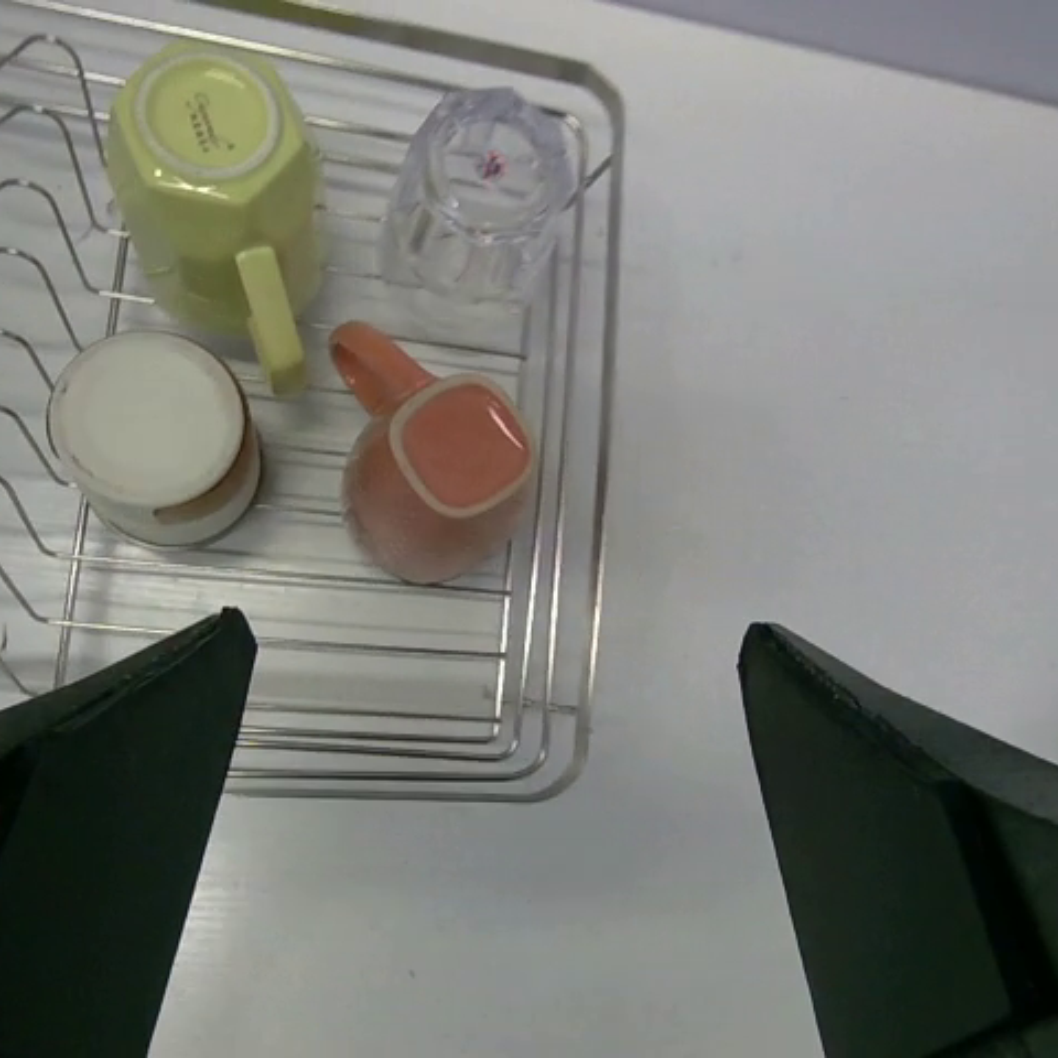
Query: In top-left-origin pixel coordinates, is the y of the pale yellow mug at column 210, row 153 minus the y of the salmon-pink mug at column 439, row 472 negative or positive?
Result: Negative.
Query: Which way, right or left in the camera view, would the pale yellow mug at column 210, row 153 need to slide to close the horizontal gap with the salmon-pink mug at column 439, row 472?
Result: Right.
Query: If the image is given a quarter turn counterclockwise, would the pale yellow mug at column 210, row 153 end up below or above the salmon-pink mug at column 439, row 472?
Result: Below.
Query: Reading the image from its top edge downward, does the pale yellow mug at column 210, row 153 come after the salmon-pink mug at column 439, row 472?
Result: No.
